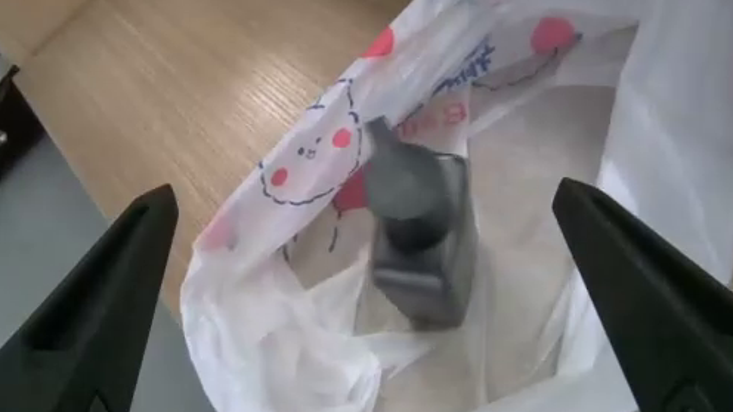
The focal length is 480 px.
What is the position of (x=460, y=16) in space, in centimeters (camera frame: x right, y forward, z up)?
(5.3, 28.4, 10.8)

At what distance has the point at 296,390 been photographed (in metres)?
0.242

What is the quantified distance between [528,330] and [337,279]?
109 millimetres

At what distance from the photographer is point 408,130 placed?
319mm

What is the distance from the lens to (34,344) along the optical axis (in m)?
0.073

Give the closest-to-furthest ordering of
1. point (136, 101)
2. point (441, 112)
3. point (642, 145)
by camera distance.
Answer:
point (642, 145) < point (441, 112) < point (136, 101)

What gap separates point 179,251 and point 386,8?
9.85 inches

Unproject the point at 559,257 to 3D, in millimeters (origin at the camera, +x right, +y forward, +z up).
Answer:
(100, 260, -27)

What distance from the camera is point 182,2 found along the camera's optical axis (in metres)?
0.464

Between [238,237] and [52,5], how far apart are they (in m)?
0.415

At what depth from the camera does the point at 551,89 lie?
313mm

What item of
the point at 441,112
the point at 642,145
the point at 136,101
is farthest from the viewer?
the point at 136,101

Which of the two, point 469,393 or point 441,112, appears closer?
point 469,393

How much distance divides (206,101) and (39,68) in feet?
0.762

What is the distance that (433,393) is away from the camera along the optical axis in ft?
0.824

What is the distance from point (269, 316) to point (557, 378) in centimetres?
14.7

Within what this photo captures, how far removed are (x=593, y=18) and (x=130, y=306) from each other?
0.913 feet

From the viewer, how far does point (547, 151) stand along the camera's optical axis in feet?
0.973

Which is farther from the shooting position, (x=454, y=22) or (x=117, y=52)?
(x=117, y=52)

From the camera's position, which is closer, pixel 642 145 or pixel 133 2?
pixel 642 145

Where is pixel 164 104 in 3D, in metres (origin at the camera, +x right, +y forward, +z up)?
(-0.174, 0.405, 0.088)

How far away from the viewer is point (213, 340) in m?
0.231

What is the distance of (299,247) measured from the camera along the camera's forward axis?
0.986 ft
